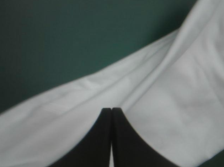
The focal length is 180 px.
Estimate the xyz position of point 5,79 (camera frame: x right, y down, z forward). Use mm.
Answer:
(-107, -5, 178)

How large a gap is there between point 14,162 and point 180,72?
21.1cm

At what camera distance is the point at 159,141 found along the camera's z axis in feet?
0.704

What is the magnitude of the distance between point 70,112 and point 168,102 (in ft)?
0.390

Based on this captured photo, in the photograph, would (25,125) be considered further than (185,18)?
No

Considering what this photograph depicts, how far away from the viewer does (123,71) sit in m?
0.210

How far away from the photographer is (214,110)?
23.6 centimetres

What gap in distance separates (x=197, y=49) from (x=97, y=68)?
140mm

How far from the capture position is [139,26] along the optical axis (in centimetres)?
22.3

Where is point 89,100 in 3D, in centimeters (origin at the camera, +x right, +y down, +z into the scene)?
(-2.5, 1.9, 19.6)

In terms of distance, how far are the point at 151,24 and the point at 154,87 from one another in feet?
0.274

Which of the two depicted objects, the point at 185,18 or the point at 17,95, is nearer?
the point at 17,95

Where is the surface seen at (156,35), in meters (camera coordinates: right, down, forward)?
(0.059, -0.063, 0.229)

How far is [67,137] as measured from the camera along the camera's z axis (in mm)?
188

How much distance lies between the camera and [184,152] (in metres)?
0.219

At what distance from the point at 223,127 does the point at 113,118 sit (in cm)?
20.1

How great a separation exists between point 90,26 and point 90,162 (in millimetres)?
172

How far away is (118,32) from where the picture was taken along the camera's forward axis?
0.701 feet

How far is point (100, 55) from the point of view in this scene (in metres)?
0.205

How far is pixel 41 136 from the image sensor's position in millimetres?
182
